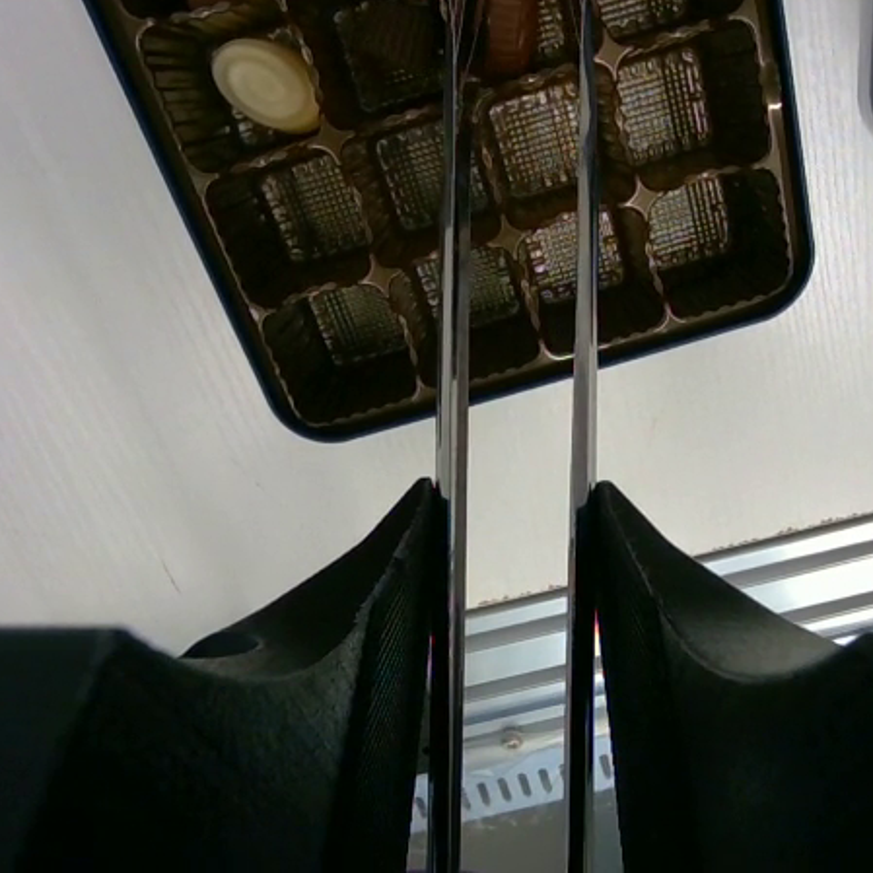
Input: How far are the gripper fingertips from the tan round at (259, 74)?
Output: About 7.0 inches
